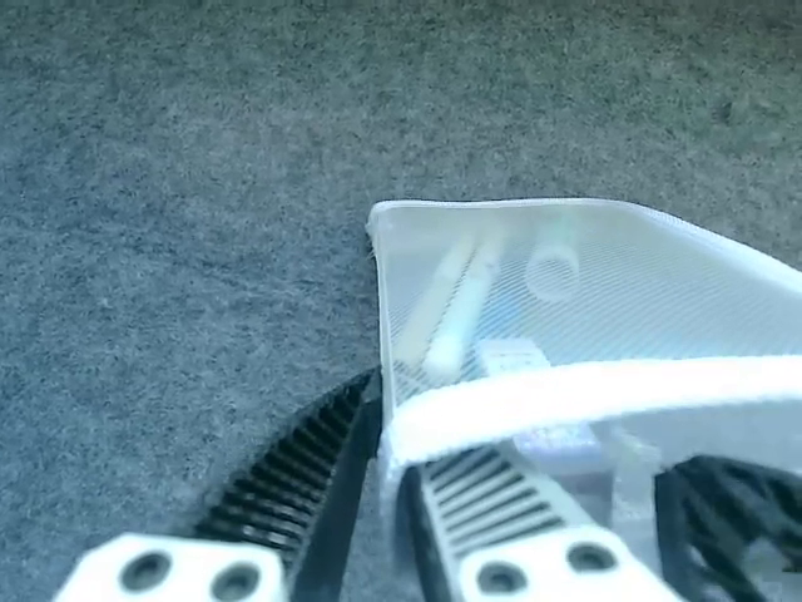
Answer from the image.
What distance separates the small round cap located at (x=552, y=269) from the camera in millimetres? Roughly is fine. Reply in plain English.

Looks like 268mm.

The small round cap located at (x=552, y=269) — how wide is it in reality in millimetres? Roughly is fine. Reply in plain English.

Around 25mm, I'd say.

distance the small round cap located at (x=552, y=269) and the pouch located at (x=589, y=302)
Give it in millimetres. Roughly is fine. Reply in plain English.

roughly 24mm

